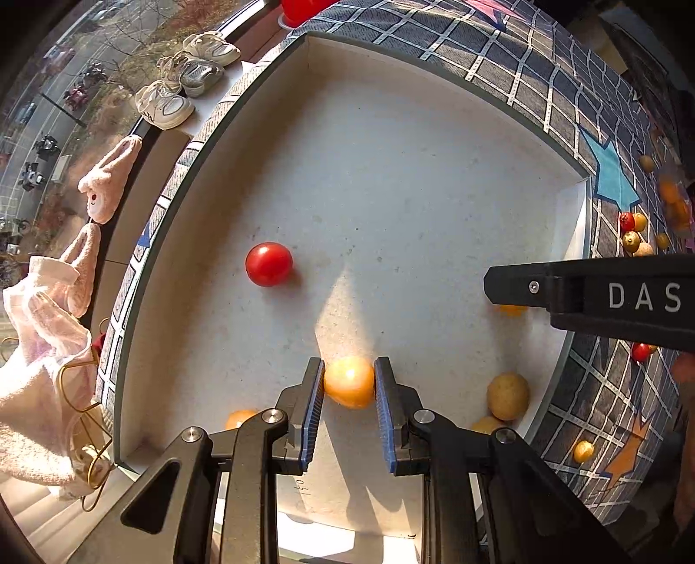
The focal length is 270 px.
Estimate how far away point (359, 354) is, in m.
0.131
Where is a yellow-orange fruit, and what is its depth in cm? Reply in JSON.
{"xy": [348, 382], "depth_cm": 10.5}
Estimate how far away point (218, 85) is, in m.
0.482
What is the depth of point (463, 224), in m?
0.138
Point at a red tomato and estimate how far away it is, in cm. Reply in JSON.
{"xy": [268, 263], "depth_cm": 11.2}
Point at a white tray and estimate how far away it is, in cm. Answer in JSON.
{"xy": [391, 182], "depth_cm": 13.6}
